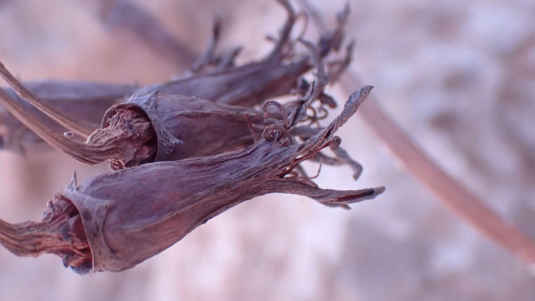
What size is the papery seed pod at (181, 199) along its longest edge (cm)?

That's around 2.5 cm.

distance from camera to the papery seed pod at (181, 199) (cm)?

It's 7.0 cm away.

